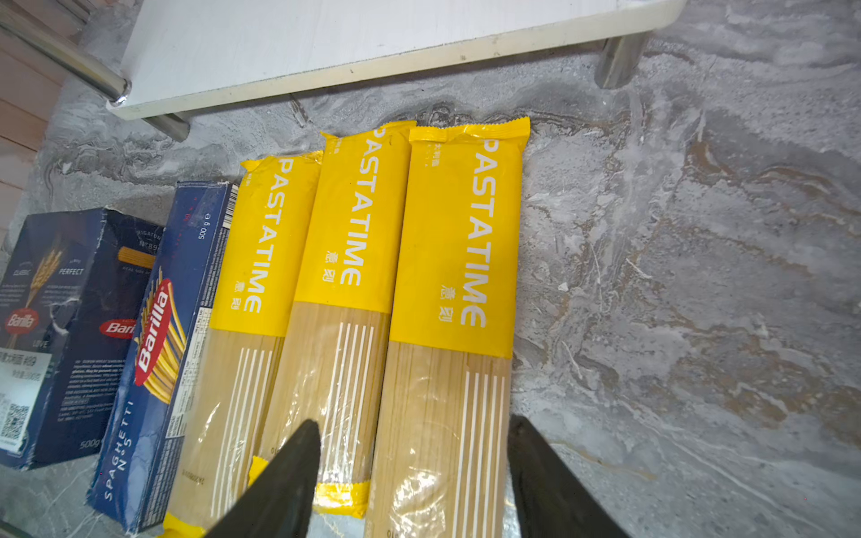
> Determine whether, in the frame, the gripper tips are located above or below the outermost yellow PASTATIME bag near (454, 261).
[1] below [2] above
1
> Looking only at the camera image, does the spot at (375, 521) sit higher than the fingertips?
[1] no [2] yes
1
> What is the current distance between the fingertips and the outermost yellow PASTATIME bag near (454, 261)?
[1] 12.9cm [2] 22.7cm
1
